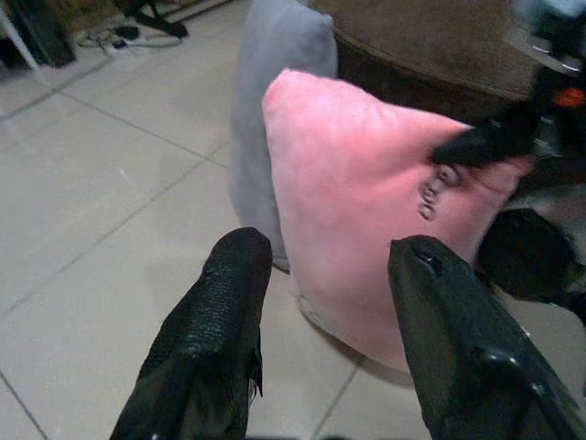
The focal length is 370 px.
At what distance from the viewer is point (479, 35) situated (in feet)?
1.23

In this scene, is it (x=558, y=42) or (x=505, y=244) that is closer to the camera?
(x=558, y=42)

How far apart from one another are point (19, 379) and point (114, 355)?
162 mm

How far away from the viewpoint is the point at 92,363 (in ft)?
2.05

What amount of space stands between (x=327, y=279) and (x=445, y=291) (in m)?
0.40

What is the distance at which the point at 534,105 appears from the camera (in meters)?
0.26

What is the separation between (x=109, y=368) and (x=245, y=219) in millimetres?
336

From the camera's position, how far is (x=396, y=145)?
1.109 ft

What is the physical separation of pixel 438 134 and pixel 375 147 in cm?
5.5

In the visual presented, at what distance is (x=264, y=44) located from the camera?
19.94 inches

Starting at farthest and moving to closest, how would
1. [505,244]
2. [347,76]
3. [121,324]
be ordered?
[121,324], [347,76], [505,244]

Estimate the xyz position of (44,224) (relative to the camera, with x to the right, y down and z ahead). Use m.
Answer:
(-0.602, 0.015, 0.877)

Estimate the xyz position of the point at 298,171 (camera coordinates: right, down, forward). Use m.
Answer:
(0.000, -0.050, 0.412)

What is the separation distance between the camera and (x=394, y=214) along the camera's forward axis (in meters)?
0.37

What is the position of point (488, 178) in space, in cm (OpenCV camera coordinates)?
(16.0, -3.4, 31.7)

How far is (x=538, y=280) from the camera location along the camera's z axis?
345 mm

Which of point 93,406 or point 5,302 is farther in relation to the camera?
point 5,302

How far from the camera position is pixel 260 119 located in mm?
540

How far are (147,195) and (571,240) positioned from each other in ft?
2.73

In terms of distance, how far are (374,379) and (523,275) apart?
290 millimetres

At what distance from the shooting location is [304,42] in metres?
0.45

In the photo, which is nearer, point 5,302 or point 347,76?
point 347,76

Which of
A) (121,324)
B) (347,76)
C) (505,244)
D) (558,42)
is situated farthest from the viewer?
(121,324)
